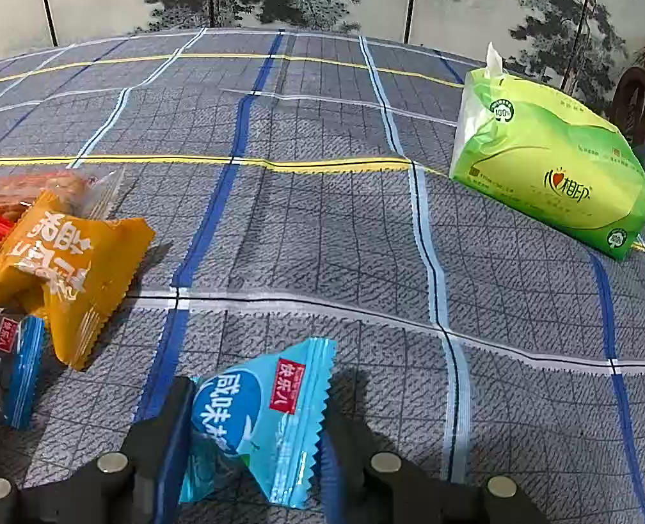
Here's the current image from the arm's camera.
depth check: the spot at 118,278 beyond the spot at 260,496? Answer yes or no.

Yes

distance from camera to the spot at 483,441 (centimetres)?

Roughly 12 centimeters from the viewpoint.

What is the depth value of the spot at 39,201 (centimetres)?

Its depth is about 14 centimeters.

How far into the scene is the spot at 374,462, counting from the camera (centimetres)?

It's 8 centimeters away.

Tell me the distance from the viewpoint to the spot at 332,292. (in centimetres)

Close to 16 centimeters.

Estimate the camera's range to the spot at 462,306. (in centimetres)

It's 16 centimeters away.

